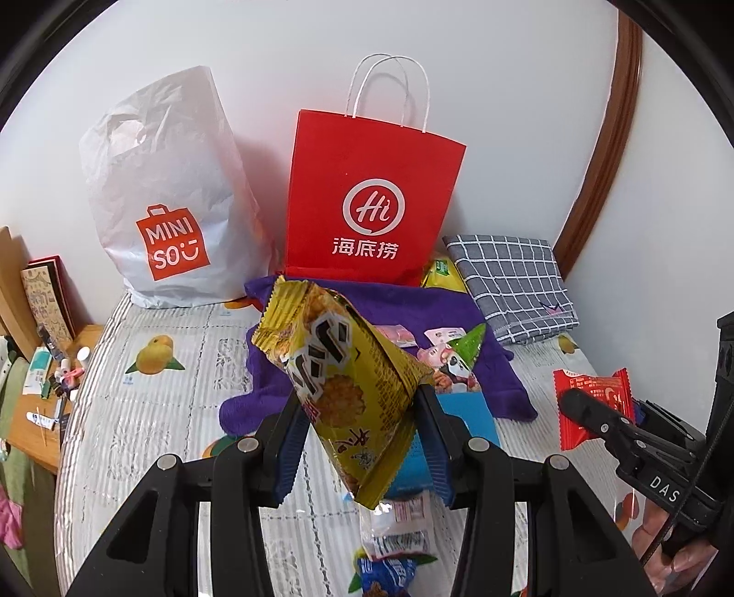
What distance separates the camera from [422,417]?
0.100m

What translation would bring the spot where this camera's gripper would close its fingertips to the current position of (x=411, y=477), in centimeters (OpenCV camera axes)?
(4.1, 9.5, 7.3)

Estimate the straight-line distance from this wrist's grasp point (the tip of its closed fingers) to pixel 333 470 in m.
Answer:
0.165

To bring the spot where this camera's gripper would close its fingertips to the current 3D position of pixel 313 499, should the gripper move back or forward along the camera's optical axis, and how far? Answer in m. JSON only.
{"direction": "forward", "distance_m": 0.090}

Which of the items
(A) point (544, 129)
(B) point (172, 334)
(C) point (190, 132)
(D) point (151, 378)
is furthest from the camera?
(A) point (544, 129)

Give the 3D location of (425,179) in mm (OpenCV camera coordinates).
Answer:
(85, -187, 339)

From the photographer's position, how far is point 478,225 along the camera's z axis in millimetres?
541

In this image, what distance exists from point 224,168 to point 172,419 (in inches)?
10.99

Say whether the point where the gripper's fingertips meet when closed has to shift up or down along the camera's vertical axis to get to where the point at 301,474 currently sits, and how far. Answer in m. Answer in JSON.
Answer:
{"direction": "down", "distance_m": 0.114}

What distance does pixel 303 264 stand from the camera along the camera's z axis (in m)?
0.402

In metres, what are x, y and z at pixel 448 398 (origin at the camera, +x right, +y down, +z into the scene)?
(0.087, 0.080, 0.267)

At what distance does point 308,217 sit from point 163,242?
0.198 m

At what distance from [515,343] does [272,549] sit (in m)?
0.478

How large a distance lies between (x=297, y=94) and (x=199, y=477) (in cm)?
45.5

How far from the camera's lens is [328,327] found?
0.085m

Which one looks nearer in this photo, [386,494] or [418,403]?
[418,403]

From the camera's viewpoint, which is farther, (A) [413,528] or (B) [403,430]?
(A) [413,528]

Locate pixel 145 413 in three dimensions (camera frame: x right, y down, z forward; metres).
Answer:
(-0.240, 0.104, 0.231)

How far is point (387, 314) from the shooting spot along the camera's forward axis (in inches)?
16.98

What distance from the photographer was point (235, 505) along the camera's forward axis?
0.167ft

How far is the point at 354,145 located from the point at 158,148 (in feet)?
0.734

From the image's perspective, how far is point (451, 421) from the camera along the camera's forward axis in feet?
0.292

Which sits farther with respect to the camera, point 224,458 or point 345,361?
point 345,361

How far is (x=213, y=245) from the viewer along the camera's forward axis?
0.305m

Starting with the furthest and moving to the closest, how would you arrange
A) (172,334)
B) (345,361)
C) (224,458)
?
(172,334)
(345,361)
(224,458)

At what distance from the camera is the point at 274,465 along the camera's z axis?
0.070 m

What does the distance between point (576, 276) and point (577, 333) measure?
0.154m
